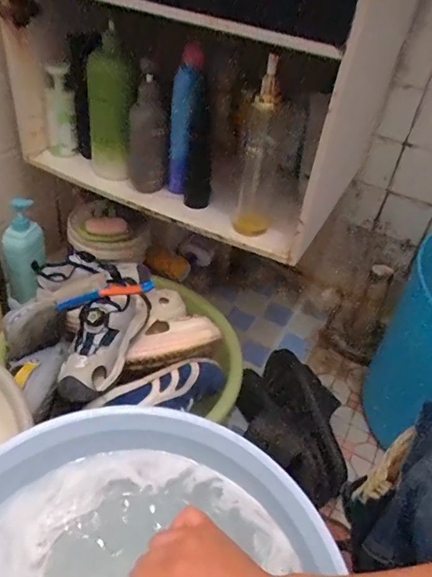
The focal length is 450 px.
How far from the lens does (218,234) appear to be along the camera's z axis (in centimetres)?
74.7

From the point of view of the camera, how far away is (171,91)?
72.0cm

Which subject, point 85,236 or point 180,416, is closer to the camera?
point 180,416

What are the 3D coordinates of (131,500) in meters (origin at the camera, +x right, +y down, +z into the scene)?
(-0.087, 0.219, 0.466)

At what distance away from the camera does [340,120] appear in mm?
958

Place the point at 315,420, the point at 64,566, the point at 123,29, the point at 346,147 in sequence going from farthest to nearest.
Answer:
1. the point at 346,147
2. the point at 315,420
3. the point at 123,29
4. the point at 64,566

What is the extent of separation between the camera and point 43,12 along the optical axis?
724 mm

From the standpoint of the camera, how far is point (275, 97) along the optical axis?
0.628 meters

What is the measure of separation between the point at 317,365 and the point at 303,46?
2.209ft

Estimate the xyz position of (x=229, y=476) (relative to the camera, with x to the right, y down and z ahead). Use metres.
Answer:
(0.015, 0.205, 0.492)

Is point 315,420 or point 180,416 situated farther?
point 315,420

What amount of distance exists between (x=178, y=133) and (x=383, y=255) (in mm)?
628

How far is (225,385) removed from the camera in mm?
840

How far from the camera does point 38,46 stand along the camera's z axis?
2.518 feet

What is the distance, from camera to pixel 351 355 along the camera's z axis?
106.7cm

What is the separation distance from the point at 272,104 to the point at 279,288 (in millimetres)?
614

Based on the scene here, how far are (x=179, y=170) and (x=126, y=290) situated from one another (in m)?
0.261

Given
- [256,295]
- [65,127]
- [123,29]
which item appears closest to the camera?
[123,29]

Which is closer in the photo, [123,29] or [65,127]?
[123,29]

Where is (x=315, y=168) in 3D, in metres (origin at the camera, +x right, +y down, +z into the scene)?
(0.245, -0.297, 1.115)

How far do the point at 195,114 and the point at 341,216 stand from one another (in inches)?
20.24

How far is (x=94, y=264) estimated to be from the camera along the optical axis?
758 millimetres

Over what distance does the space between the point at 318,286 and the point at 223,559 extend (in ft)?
3.234
